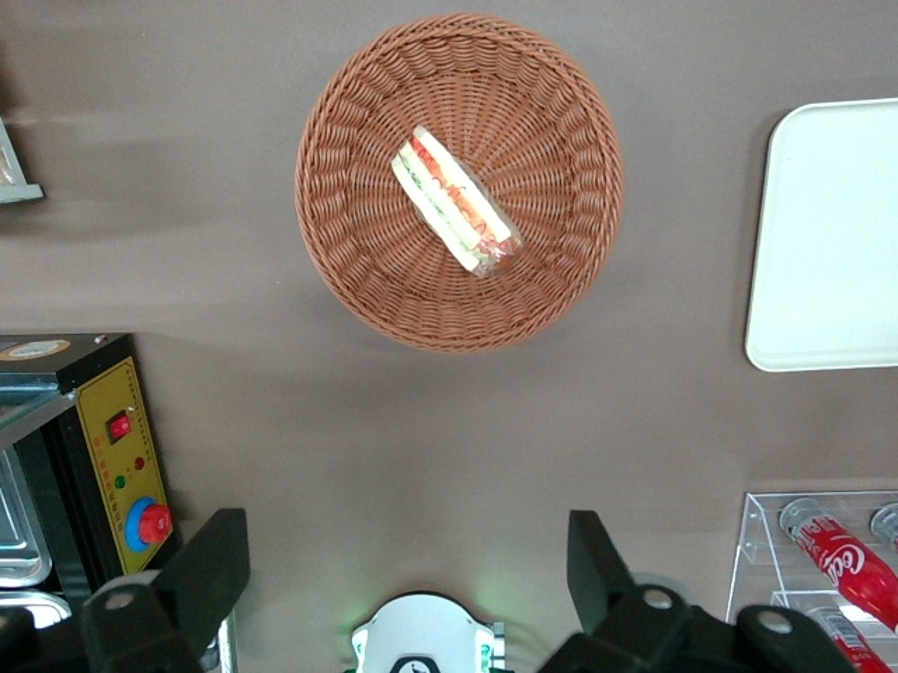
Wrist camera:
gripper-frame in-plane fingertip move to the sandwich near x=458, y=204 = 2 centimeters right / 12 centimeters up
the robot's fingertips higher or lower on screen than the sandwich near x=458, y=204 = lower
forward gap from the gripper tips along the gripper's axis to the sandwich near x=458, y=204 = 31 centimeters
